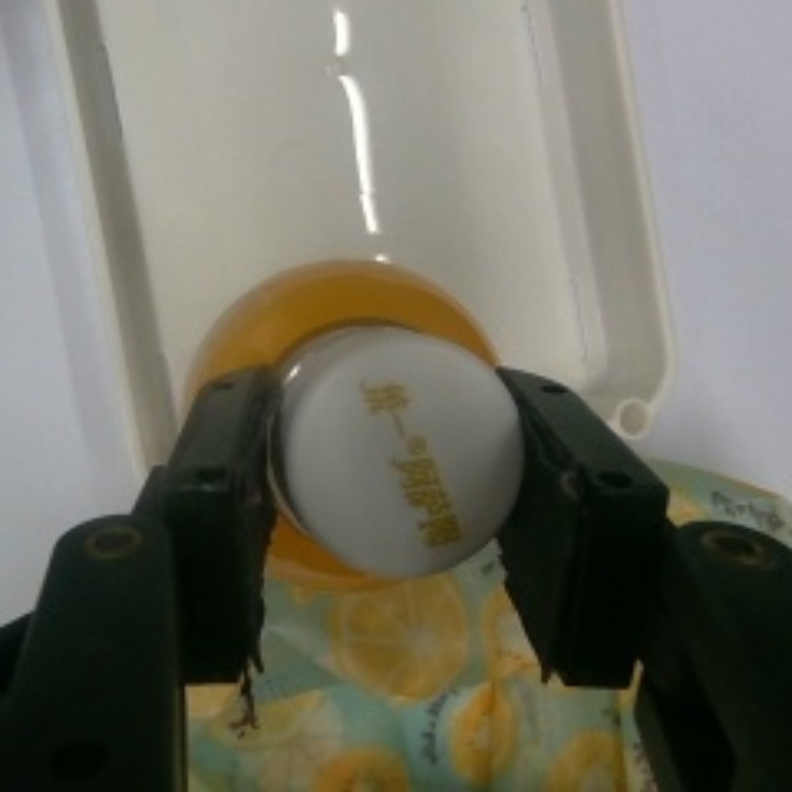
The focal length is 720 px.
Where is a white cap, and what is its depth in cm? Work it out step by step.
Position in the image: (400, 440)
Endpoints: (275, 427), (520, 480)
Size in pixels = sqrt((520 - 275)^2 + (480 - 427)^2) = 251 px
Real size: about 3.2 cm
Distance = focal length * real size / size in pixels = 720 * 3.2 / 251 = 9.2 cm
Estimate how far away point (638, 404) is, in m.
0.272
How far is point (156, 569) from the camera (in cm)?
6.7
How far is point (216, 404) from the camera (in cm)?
9.5
